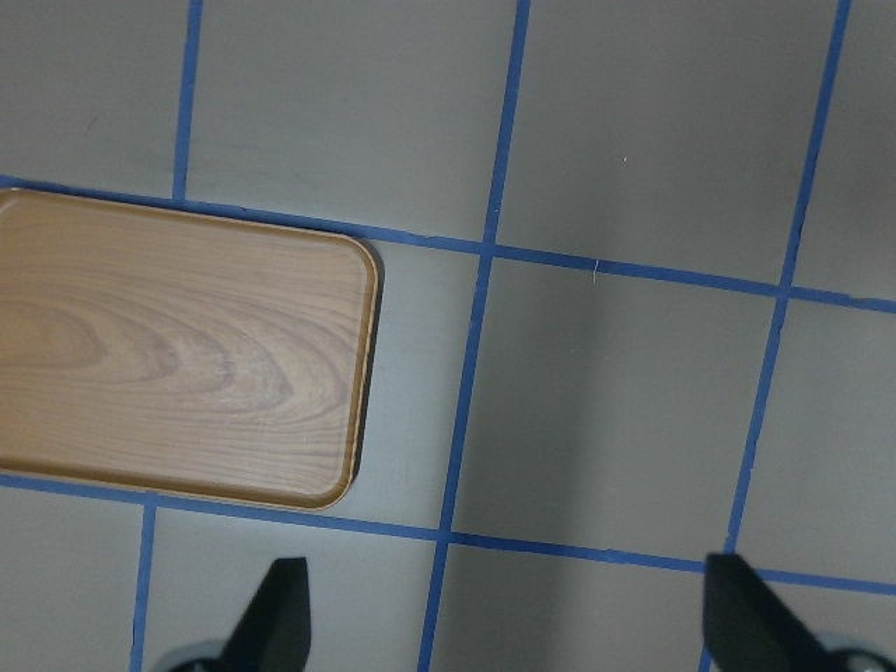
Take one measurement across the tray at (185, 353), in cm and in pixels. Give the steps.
Real span ≈ 22.3 cm
Opposite edges: (158, 489), (193, 214)
Apparent span = √((193 − 158)² + (489 − 214)²) = 277 px
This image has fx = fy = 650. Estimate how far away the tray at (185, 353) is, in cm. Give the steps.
Distance = focal length × real span ÷ apparent span = 650 × 22.3 ÷ 277 = 52.3 cm
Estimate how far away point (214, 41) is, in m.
0.484
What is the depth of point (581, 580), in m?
0.545
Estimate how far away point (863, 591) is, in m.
0.556
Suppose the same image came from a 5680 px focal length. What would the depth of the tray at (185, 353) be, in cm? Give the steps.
Distance = focal length × real span ÷ apparent span = 5680 × 22.3 ÷ 277 = 457.3 cm
